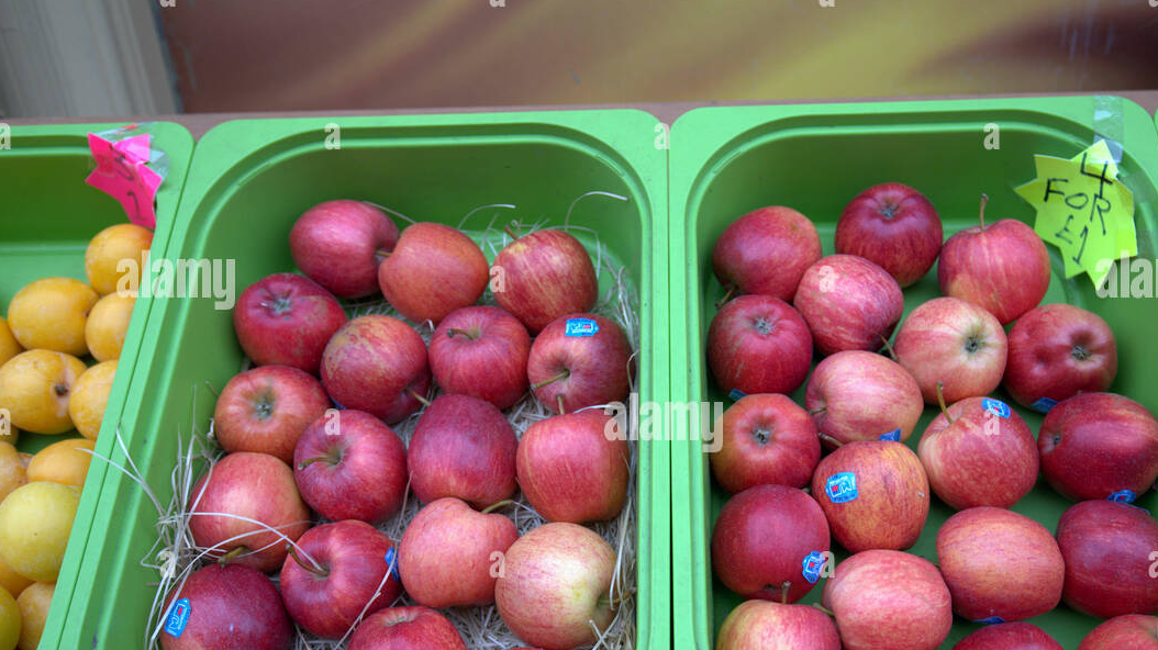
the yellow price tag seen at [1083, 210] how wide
8.1 cm

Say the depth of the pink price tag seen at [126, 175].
66.6 cm

